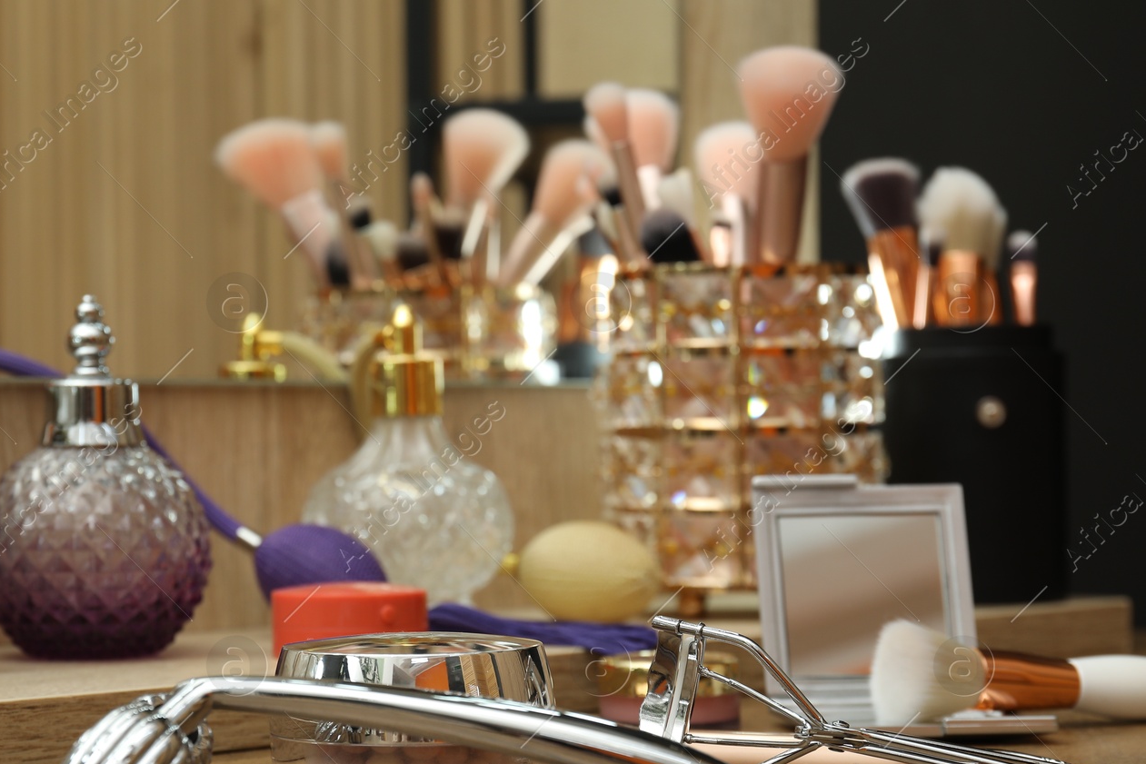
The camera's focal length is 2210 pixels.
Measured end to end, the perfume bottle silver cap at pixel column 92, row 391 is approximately 5.1 cm.
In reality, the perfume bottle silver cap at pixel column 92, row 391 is 2.9 cm wide.
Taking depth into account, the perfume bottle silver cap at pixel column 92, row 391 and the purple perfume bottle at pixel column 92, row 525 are 4.6 cm apart.
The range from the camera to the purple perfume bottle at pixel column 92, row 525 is 71.8 cm.
